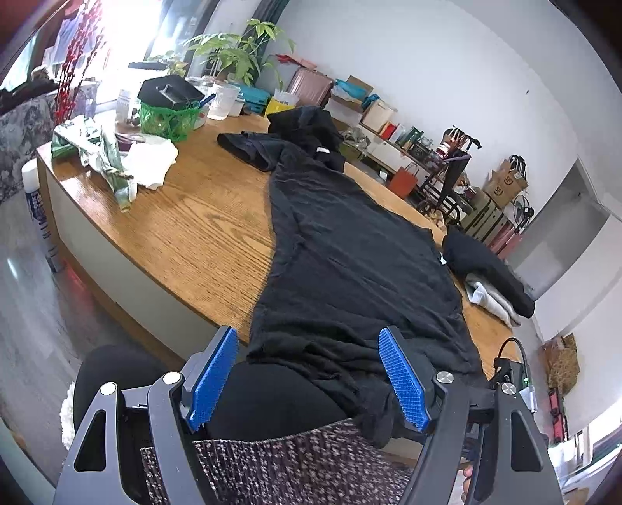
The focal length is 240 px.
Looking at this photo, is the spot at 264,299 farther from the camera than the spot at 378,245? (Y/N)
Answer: N
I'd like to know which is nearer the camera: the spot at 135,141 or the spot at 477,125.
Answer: the spot at 135,141
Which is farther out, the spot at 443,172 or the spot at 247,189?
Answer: the spot at 443,172
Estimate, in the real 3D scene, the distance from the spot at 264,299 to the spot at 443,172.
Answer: 225.5 cm
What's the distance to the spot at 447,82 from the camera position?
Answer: 164.9 cm
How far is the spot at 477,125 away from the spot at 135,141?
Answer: 297.5 cm
